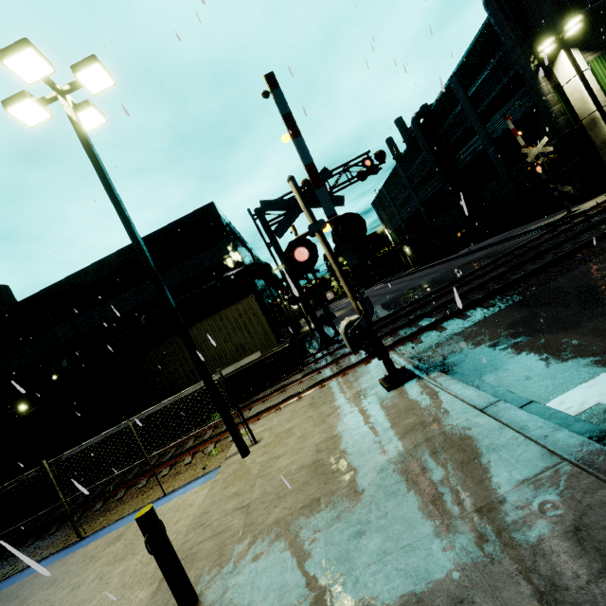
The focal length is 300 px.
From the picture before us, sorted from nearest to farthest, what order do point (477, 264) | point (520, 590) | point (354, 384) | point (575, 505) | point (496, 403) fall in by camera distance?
point (520, 590)
point (575, 505)
point (496, 403)
point (354, 384)
point (477, 264)

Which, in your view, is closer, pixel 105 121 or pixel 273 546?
pixel 273 546

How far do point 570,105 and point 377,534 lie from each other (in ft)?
92.4

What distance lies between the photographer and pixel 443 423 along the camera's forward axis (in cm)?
436

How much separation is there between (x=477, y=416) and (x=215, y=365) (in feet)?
38.3

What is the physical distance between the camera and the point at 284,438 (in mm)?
6895

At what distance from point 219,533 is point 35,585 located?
5.25 metres

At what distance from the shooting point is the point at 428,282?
24609 millimetres

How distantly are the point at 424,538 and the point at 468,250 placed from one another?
34.5 m

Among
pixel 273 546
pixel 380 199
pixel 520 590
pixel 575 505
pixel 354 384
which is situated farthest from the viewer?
pixel 380 199

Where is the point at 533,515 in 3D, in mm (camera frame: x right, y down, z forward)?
(1898, 1750, 2494)

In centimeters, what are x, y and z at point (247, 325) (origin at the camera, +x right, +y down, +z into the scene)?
(-254, 102, 1388)

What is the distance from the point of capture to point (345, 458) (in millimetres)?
4789

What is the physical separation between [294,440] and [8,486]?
16631 millimetres

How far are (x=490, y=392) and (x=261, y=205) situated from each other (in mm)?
5846

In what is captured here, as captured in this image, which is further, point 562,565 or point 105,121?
point 105,121

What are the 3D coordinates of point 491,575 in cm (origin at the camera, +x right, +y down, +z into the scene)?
(139, 201, 223)

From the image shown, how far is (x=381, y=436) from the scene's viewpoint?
490 cm

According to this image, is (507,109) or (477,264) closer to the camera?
(477,264)

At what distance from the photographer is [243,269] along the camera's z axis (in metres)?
17.4

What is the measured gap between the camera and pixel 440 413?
4660 mm

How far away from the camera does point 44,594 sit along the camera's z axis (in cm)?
573

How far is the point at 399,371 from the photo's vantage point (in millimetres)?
6746
